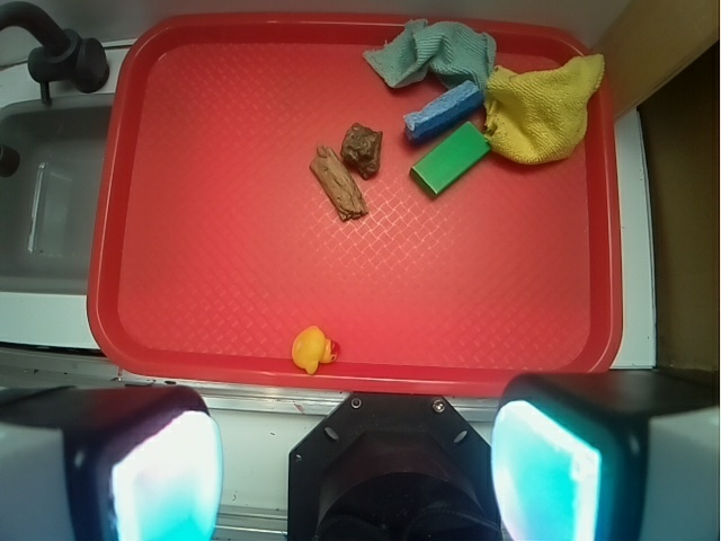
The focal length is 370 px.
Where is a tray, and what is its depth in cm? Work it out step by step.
Position in the image: (225, 225)
Edges: (101, 192), (617, 213)
Size in the image = √((617 − 101)² + (213 − 192)²) = 516 px
Actual size ≈ 42.0 cm
Distance from the camera = focal length × actual size ÷ size in the image = 370 × 42.0 ÷ 516 = 30.1 cm
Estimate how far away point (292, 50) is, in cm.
32.0
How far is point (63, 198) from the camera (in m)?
0.319
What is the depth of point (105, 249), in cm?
29.2
